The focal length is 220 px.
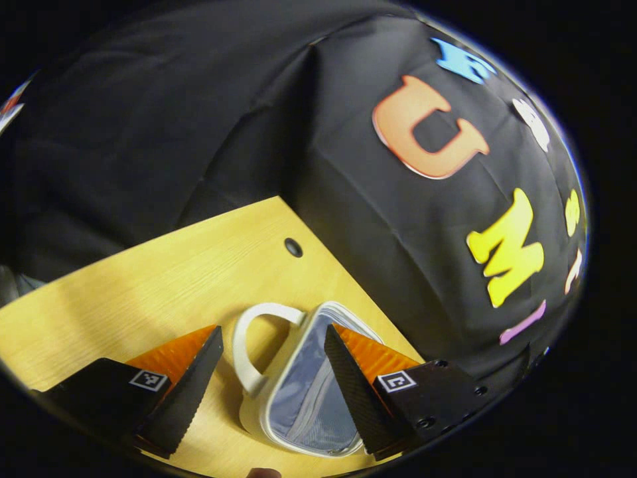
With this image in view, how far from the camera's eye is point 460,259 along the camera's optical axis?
50.5 centimetres

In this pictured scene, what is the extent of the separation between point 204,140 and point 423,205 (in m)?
0.601

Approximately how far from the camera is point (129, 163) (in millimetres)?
355

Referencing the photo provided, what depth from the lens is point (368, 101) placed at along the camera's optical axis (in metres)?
0.422

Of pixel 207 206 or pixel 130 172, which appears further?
pixel 207 206

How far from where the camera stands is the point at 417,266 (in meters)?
0.538

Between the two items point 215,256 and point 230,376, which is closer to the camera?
point 230,376

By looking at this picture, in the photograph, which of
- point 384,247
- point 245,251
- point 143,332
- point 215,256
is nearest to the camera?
point 143,332

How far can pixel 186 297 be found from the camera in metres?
0.188

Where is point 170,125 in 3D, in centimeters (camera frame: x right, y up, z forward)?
(-35.1, 33.1, 35.6)

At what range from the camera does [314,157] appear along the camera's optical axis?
495 millimetres

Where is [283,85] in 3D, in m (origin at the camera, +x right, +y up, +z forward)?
(-0.068, 0.460, 0.409)

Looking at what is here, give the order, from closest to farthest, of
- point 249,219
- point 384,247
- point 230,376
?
point 230,376 → point 249,219 → point 384,247

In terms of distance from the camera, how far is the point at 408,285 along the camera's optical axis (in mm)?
559

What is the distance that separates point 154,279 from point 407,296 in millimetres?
613

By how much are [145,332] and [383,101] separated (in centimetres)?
67.2

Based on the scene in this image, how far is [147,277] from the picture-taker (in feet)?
0.535

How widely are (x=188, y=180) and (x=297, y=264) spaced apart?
1.388ft

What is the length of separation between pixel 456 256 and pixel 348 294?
0.338m

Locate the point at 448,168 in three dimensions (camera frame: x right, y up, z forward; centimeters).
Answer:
(35.1, 20.4, 44.6)

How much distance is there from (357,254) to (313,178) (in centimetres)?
25.3

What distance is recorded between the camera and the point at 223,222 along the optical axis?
1.093 ft

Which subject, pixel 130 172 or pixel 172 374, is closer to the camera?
pixel 172 374
